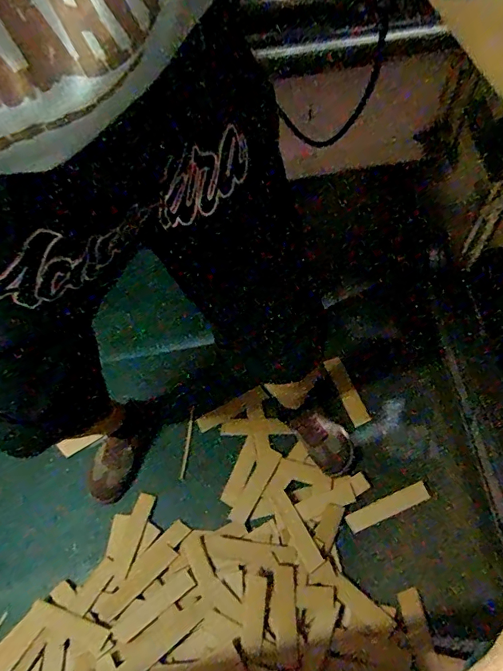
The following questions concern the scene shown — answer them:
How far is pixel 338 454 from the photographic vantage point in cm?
96.4

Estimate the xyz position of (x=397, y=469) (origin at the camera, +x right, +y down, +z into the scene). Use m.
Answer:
(0.316, 0.292, 0.922)

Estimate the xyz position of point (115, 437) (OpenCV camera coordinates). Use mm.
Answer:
(-301, 237, 1027)

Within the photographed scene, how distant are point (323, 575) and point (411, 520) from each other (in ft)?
0.700

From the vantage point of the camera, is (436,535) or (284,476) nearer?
(436,535)

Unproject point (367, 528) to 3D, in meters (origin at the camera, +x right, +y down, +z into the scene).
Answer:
(0.246, 0.410, 0.895)

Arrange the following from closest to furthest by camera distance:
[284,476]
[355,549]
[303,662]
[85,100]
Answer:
[85,100]
[303,662]
[355,549]
[284,476]

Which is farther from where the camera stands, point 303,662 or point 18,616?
point 18,616

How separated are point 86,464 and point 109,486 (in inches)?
2.88

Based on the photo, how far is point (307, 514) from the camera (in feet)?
3.036

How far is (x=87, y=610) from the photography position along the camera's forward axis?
0.894m

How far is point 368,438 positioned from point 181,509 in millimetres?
441

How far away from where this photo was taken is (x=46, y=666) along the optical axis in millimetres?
858

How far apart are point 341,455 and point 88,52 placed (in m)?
0.883

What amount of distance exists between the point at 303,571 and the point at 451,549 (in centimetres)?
29.8

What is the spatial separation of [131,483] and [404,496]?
1.964 feet

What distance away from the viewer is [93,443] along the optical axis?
1.020m

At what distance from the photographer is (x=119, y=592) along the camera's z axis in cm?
90.6

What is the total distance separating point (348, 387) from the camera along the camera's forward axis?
100.5 cm

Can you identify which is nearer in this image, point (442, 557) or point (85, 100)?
point (85, 100)

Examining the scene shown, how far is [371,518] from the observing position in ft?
2.951

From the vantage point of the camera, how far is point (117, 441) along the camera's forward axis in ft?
3.364

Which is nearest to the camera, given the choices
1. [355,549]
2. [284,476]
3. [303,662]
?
[303,662]
